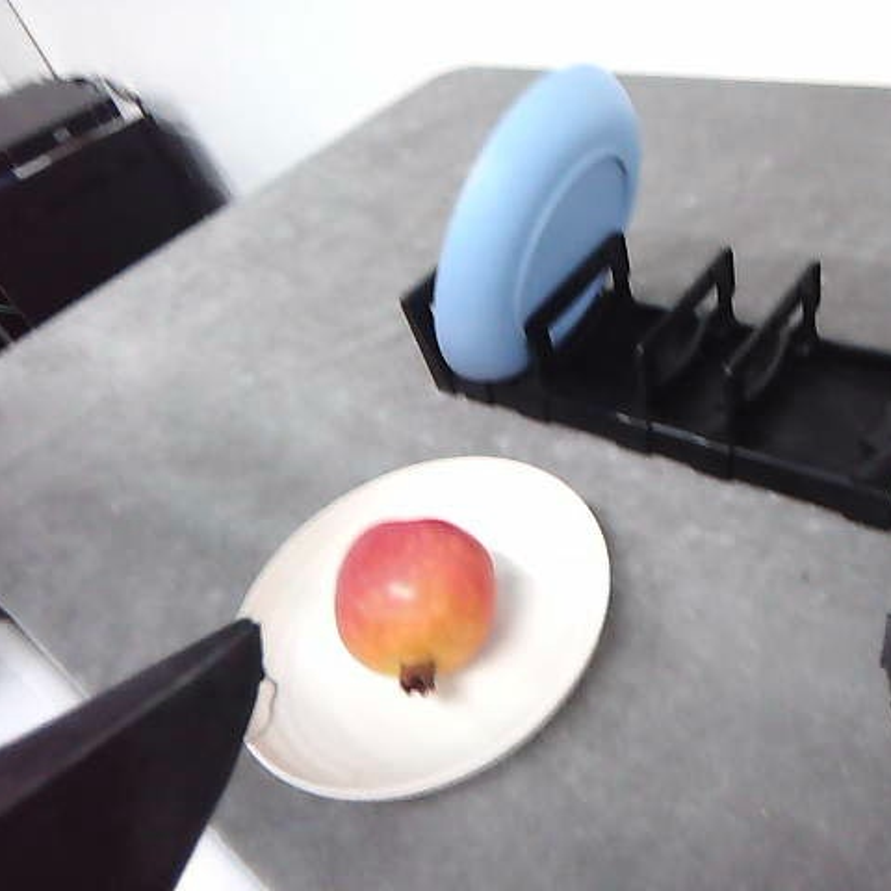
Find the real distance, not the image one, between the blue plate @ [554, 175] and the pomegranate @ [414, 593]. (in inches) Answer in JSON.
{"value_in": 9.0}
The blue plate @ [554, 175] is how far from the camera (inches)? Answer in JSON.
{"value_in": 17.6}
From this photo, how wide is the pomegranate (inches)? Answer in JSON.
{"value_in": 3.0}
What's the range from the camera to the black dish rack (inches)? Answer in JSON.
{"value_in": 19.5}
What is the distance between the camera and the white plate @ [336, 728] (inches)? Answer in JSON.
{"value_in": 15.9}
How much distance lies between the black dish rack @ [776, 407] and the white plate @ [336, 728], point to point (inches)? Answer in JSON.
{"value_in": 11.7}
